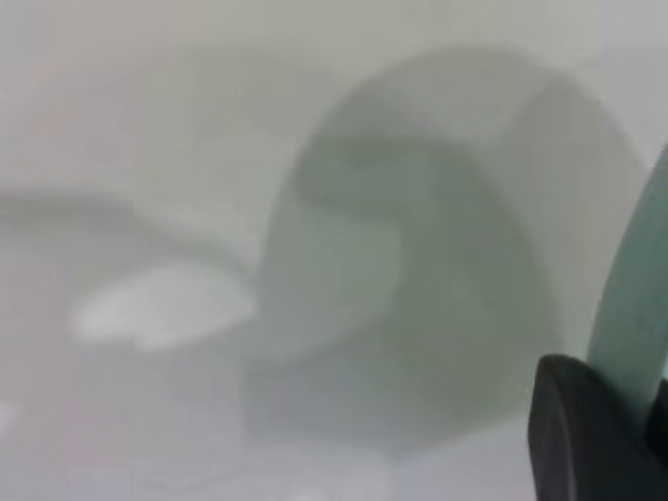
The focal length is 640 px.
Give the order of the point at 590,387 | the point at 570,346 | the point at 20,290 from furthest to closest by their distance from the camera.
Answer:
1. the point at 570,346
2. the point at 20,290
3. the point at 590,387

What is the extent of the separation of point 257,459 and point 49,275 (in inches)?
3.28

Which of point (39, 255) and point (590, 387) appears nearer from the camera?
point (590, 387)

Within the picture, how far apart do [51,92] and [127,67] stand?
22 millimetres

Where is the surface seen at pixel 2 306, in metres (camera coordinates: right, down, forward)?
(-0.088, 0.013, 0.168)

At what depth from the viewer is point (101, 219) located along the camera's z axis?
0.179 m

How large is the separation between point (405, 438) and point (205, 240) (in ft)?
0.322

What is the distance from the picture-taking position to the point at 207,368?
19.3 cm

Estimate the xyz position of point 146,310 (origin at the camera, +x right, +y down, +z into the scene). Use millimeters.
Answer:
(-56, 15, 185)

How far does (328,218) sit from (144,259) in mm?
59

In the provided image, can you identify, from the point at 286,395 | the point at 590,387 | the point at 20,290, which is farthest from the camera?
the point at 286,395

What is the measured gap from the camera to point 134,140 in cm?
18.3

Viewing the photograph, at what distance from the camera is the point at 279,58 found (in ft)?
0.668

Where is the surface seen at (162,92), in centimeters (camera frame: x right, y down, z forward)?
(-5.2, -4.8, 18.7)

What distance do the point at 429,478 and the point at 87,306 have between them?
0.435 ft

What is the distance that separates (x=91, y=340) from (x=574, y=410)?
0.130 metres

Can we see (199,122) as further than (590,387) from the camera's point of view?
Yes

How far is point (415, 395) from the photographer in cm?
22.3

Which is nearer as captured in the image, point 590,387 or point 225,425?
point 590,387

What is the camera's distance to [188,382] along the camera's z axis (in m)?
0.191

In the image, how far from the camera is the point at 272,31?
203 millimetres

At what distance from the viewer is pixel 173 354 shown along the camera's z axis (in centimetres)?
18.9

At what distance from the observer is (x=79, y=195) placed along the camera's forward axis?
176mm
